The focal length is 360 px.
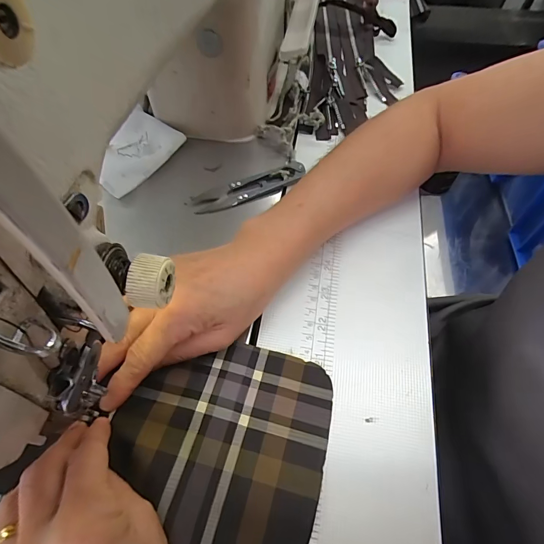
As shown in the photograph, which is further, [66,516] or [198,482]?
[198,482]

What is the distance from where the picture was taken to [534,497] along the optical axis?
0.186 m

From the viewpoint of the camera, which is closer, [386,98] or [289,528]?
[289,528]

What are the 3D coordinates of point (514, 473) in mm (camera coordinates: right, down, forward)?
(134, 112, 201)

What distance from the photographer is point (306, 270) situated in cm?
28.2

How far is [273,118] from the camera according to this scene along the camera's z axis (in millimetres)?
364

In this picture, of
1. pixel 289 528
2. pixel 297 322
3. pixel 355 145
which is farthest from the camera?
pixel 355 145

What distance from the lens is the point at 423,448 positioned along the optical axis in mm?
217

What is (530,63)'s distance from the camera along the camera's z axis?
250 millimetres

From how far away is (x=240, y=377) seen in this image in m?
0.236

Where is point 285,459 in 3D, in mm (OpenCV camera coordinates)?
(8, 110, 213)

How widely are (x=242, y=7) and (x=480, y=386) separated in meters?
0.316

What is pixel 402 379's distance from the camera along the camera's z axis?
9.45 inches

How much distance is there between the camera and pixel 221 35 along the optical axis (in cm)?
27.5

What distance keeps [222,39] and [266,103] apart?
0.289 feet

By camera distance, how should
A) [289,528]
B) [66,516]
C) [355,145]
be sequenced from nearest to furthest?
[66,516] → [289,528] → [355,145]

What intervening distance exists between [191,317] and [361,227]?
6.66 inches

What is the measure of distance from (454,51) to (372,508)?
62.72 inches

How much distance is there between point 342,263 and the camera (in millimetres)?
286

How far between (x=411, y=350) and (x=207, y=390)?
0.459ft

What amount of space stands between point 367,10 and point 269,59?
0.678 feet

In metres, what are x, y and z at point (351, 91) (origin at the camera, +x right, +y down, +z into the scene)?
(0.087, -0.198, 0.397)

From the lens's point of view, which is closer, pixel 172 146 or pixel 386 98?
pixel 172 146
